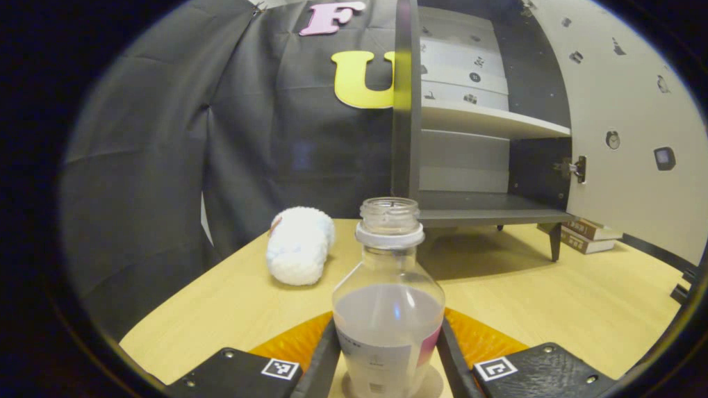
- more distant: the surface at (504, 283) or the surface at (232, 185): The surface at (232, 185).
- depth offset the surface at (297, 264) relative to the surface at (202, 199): -40.1 cm.
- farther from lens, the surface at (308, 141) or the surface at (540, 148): The surface at (308, 141).
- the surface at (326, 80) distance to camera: 73.6 cm.
